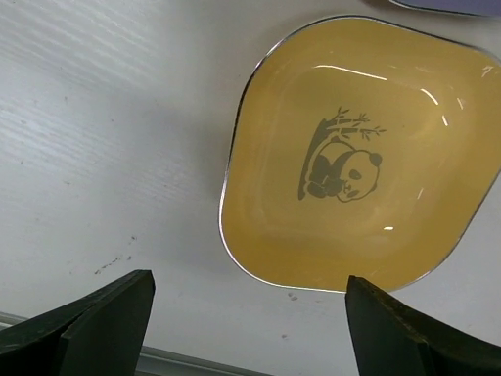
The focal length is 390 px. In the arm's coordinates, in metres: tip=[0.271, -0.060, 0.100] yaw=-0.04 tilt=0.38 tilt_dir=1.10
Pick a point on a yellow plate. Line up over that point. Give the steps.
Yellow plate: pixel (374, 132)
Where the gripper would land: (230, 200)
Error right in the picture ≈ 0.084 m
Error up in the picture ≈ 0.031 m
Picture right, in the arm's axes = (cos(yaw), sin(yaw)) = (cos(-0.04), sin(-0.04)) = (0.999, -0.040)
Picture up, in the arm's axes = (-sin(yaw), cos(yaw)) = (0.040, 0.999)
Move = error right * picture right + error up * picture up = 0.084 * (0.999, -0.040) + 0.031 * (0.040, 0.999) = (0.085, 0.028) m
Target = tip + move = (0.271, -0.060) + (0.085, 0.028) = (0.356, -0.032) m
Length of the move = sqrt(0.085^2 + 0.028^2) = 0.089 m
Lined up to begin with (within 0.02 m)? 0.089 >= 0.02, so no
